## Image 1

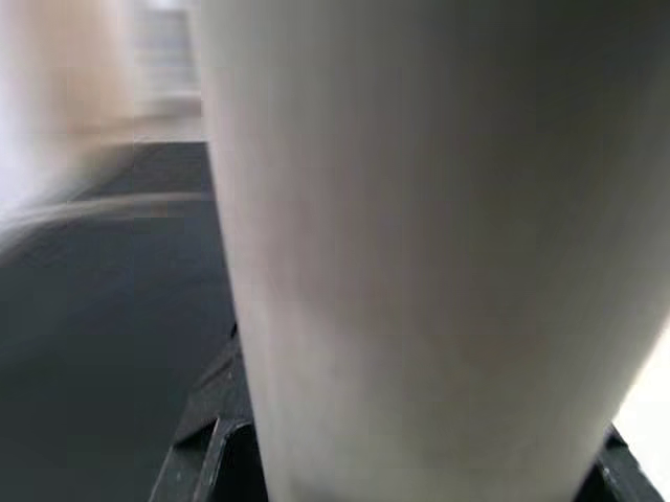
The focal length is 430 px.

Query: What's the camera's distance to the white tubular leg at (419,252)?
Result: about 43 millimetres
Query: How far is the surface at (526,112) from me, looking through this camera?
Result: about 37 millimetres
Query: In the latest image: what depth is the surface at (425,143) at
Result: about 38 millimetres
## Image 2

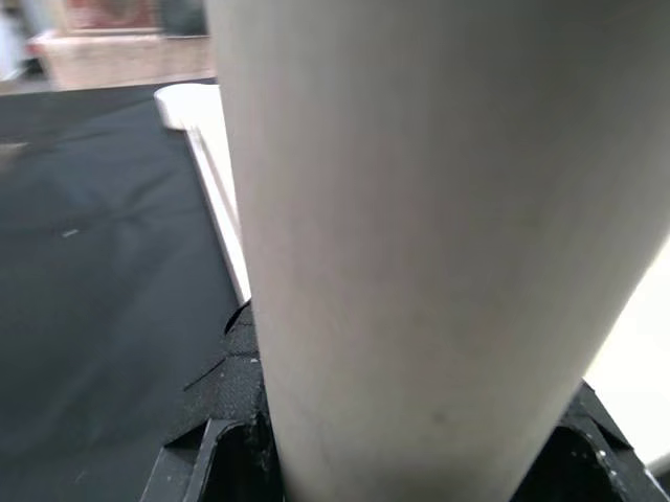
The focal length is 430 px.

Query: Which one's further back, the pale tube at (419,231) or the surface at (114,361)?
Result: the surface at (114,361)
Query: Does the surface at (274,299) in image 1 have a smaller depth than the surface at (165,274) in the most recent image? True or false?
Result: true
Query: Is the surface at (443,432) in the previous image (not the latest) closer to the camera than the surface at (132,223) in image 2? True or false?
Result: true
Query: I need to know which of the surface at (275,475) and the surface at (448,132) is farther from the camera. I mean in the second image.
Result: the surface at (275,475)
